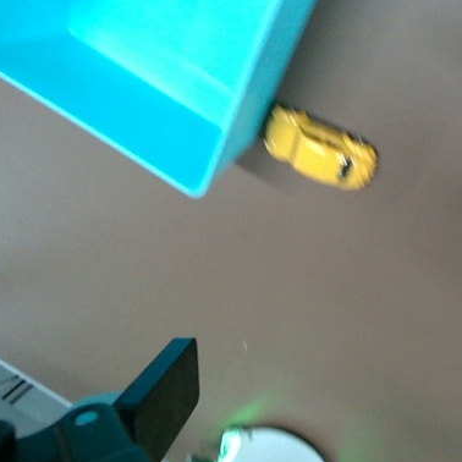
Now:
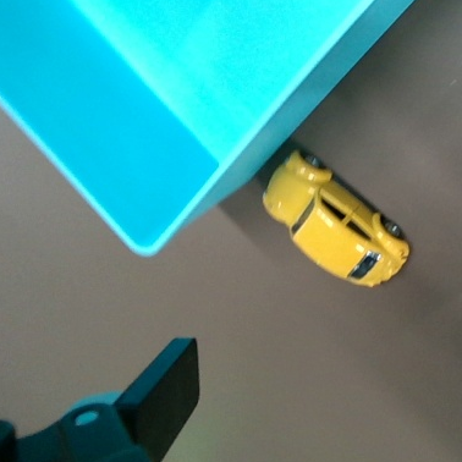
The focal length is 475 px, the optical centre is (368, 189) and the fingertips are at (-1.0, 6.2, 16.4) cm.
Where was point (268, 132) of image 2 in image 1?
[251, 99]
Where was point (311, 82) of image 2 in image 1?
[268, 56]
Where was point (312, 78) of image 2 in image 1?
[267, 54]
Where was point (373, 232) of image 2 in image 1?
[344, 144]
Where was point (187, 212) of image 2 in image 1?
[214, 158]
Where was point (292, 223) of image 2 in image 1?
[289, 156]
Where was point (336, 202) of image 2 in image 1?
[313, 130]
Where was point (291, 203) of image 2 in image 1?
[284, 143]
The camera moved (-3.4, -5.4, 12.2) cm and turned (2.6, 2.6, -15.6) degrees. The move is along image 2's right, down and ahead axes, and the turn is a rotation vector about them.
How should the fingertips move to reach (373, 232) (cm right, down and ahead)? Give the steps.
In image 1: (344, 144)
Lens distortion: small
Corrected for the turn = (344, 144) rotated by (-2.6, -2.6, 15.6) degrees = (333, 158)
Disparity in y = 158 - 232 = -74 px
Pixels from centre = 158 - 189 = -31 px
Depth = (focal length * move down - pixels from centre * move ahead) / disparity = (475 * (-5.4) - (-31) * 12.2) / (-74) = (-2565 - (-378.2)) / (-74) = -2186.8 / (-74) = 29.6 cm
Right of the camera = (x - centre x) * depth / focal length = (373 - 368) * 29.6 / 475 = 0.3 cm
Down from the camera = (y - centre y) * depth / focal length = (232 - 189) * 29.6 / 475 = 2.7 cm
Offset = (right, down, depth) - fingertips = (0.3, 2.7, 29.6) - (-1.0, 6.2, 16.4) = (1.3, -3.5, 13.2) cm
Is that point where the fingertips would close? no
